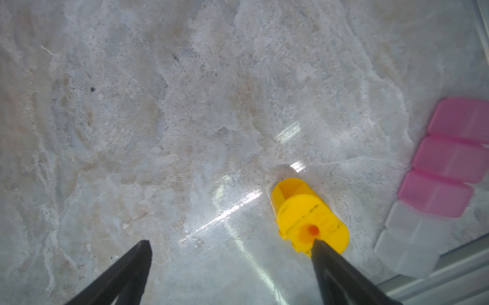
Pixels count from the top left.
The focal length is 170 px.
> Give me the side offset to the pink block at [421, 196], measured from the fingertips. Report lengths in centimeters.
Just about 16 cm to the right.
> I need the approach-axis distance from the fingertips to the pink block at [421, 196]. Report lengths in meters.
0.05 m or so.
